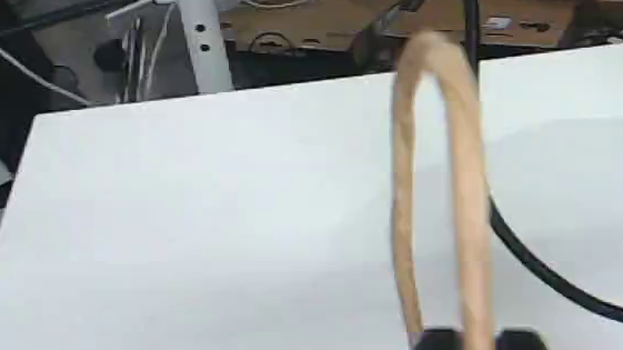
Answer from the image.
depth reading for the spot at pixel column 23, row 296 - 0.8 m
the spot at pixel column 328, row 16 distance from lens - 3.0 m
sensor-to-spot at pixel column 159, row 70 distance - 2.9 m
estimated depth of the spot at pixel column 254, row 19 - 3.1 m
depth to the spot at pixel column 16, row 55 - 2.4 m
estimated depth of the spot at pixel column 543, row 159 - 0.8 m
